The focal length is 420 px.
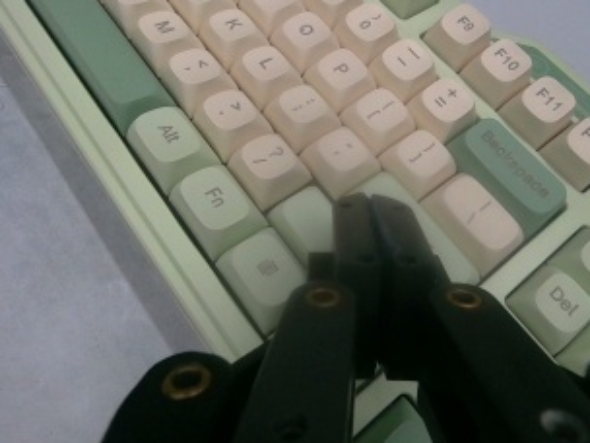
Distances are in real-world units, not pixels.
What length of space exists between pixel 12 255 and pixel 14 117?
0.05 metres

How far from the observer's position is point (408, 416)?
0.309 ft

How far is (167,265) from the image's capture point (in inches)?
4.41

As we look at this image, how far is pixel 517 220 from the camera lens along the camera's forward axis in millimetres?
116

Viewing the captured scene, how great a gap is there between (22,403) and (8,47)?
125 millimetres

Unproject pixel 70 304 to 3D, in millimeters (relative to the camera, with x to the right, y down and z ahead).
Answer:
(-63, 23, 125)

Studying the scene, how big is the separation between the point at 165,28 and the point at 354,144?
0.07m

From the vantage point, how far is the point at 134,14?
137mm

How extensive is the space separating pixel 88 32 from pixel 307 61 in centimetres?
6.7

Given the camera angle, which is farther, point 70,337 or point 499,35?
point 499,35

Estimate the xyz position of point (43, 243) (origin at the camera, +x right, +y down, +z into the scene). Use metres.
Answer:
(-0.074, 0.007, 0.132)

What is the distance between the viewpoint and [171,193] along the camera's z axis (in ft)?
0.38

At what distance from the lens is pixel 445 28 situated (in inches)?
5.42

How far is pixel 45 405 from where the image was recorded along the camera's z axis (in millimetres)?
114

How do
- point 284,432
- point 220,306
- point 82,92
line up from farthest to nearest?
point 82,92 > point 220,306 > point 284,432

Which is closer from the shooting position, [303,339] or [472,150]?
[303,339]

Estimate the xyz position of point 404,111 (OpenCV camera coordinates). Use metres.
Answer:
(0.034, -0.033, 0.126)

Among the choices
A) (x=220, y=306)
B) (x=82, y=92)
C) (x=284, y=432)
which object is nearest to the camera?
(x=284, y=432)

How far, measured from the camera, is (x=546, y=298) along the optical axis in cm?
10.5

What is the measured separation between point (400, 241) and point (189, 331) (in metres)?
0.07

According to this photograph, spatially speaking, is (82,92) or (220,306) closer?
(220,306)

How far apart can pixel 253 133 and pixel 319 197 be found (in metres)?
0.03

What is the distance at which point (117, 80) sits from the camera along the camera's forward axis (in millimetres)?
126
